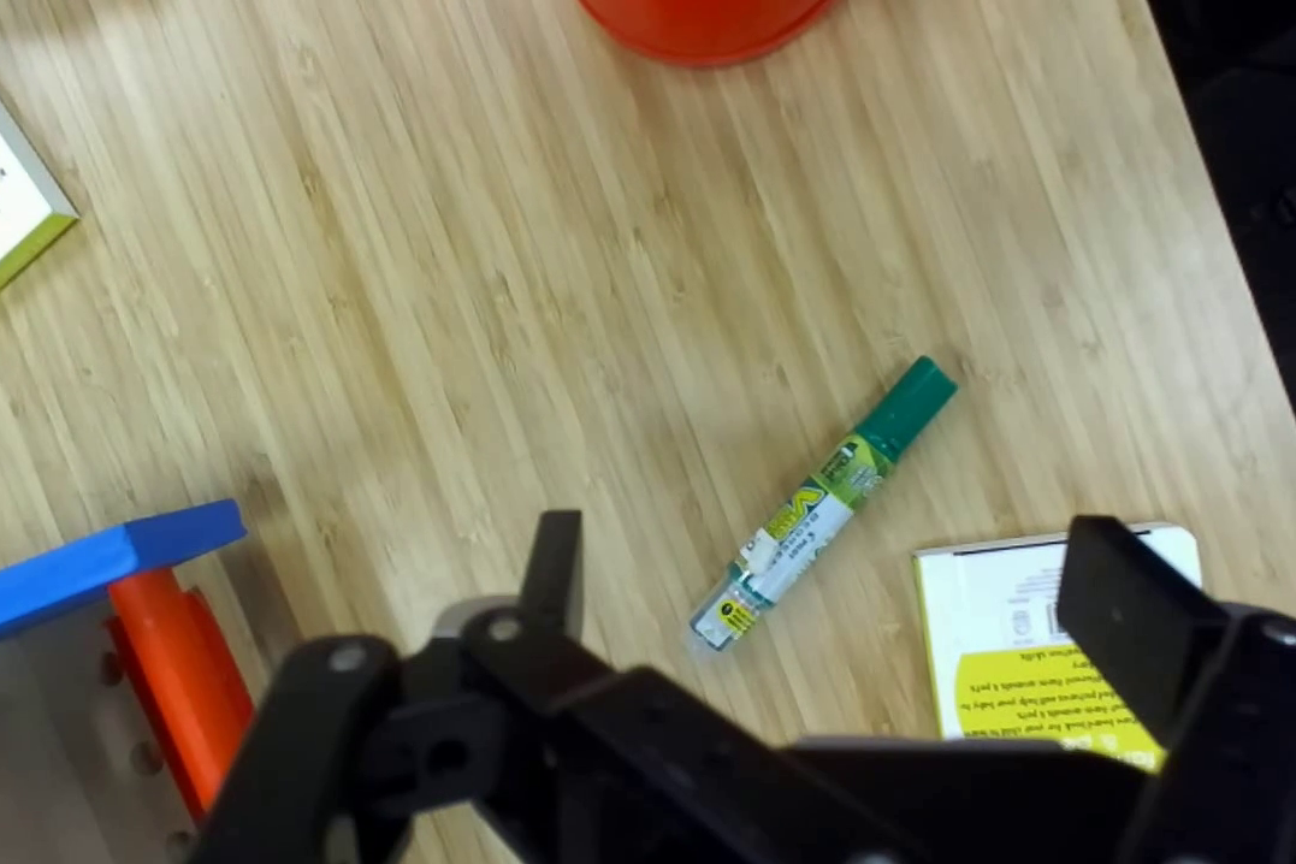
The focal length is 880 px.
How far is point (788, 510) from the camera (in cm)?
31.0
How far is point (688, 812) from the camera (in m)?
0.079
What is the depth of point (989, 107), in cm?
31.0
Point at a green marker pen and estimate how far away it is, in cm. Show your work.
Pixel: (817, 508)
Edge pixels: (700, 641), (941, 369)
Apparent span = sqrt((941 - 700)**2 + (641 - 369)**2) = 363 px
Real span ~ 12.7 cm
Depth = focal length * real span / apparent span = 880 * 12.7 / 363 = 30.8 cm
